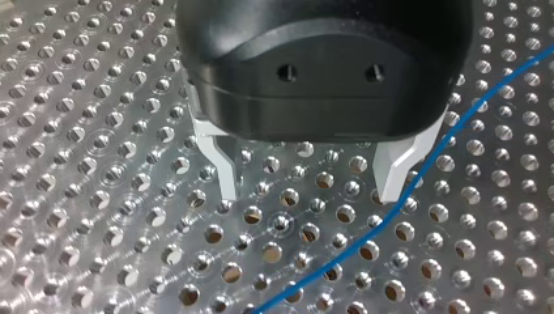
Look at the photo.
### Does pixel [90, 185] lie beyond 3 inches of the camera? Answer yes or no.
Yes

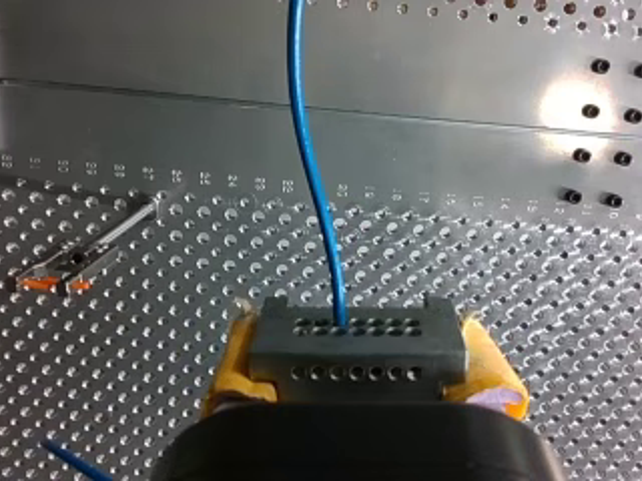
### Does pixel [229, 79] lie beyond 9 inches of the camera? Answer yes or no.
Yes

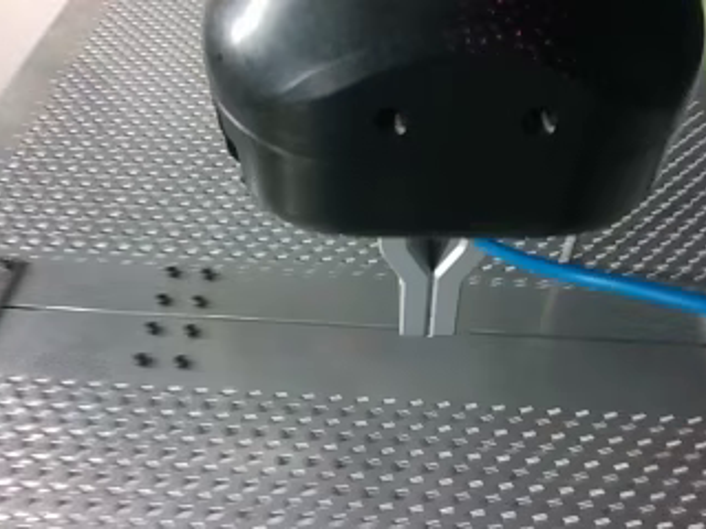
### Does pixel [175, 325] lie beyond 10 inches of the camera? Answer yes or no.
Yes

